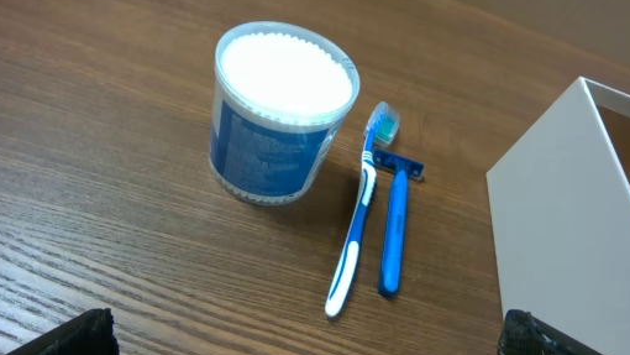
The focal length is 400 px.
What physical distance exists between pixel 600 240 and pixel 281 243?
0.174m

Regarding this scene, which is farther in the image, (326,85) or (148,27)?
(148,27)

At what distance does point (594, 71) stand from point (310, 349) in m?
0.545

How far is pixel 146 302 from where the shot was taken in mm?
203

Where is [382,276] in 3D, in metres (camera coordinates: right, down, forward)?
(0.041, 0.060, 0.244)

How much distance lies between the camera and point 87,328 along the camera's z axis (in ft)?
0.271

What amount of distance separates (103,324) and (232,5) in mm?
370

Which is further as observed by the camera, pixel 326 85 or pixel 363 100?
pixel 363 100

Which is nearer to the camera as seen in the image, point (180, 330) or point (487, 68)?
point (180, 330)

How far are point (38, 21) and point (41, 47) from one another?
0.034m

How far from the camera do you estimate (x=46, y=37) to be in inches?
11.88

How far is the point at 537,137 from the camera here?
28.8 cm

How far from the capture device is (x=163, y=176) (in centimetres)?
25.4

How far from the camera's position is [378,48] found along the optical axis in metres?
0.420

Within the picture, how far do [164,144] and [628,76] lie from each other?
24.10 inches

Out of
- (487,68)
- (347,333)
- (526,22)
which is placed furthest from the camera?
(526,22)

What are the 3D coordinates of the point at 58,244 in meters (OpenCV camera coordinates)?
(-0.137, 0.036, 0.209)

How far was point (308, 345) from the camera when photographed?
0.694 ft

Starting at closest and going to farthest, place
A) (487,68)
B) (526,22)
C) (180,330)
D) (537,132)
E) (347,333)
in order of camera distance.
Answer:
(180,330), (347,333), (537,132), (487,68), (526,22)

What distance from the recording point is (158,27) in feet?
1.133

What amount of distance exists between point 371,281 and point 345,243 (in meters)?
0.028

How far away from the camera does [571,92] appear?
269 mm

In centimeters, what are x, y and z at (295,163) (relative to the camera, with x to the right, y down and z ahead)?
(-1.1, -0.8, 23.1)
